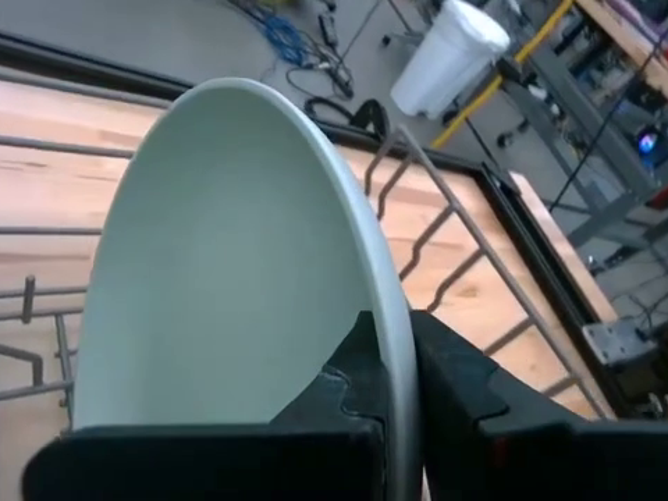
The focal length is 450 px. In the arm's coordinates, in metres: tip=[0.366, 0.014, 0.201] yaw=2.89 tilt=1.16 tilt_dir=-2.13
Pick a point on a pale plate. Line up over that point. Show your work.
Pale plate: pixel (240, 265)
Spot straight below the gripper: (156, 498)
Offset right in the image ≈ -0.026 m, after correcting for the viewing angle (in raw pixels, the point is right of the landing spot)
Offset up in the image ≈ 0.045 m
Image right, in the arm's axes = (cos(yaw), sin(yaw)) = (cos(2.89), sin(2.89)) = (-0.969, 0.249)
Image up, in the arm's axes = (-sin(yaw), cos(yaw)) = (-0.249, -0.969)
Move = offset right × image right + offset up × image up = -0.026 × (-0.969, 0.249) + 0.045 × (-0.249, -0.969) = (0.014, -0.050) m
New position = tip + move = (0.366, 0.014) + (0.014, -0.050) = (0.380, -0.036) m
Length of the move = √(0.014² + (-0.050)²) = 0.052 m
Lined up before moving (within 0.02 m)? 0.052 ≥ 0.02, so no
